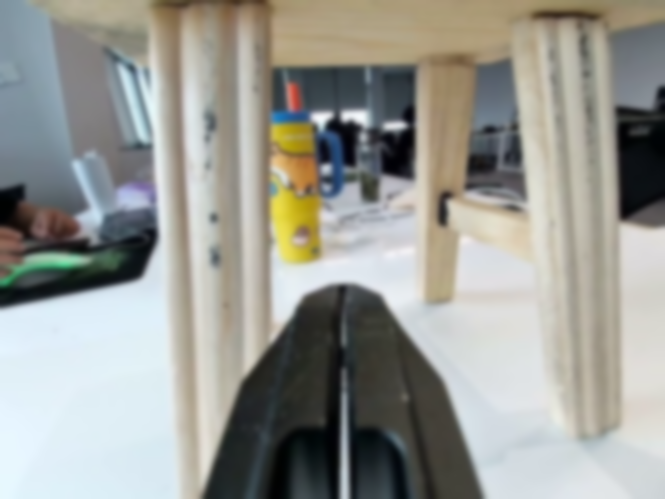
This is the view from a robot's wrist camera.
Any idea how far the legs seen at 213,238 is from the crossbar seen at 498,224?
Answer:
6.5 inches
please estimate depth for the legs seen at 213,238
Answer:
4.2 inches
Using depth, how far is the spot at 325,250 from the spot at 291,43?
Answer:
15.1 inches
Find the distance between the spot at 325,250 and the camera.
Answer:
20.6 inches
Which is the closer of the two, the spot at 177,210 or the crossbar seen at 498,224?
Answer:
The spot at 177,210
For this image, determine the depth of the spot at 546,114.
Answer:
5.2 inches
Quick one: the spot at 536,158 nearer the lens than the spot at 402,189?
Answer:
Yes
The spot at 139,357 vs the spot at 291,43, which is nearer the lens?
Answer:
The spot at 291,43
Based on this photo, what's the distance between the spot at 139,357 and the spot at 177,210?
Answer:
9.4 inches
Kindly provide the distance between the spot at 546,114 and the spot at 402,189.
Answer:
35.3 inches
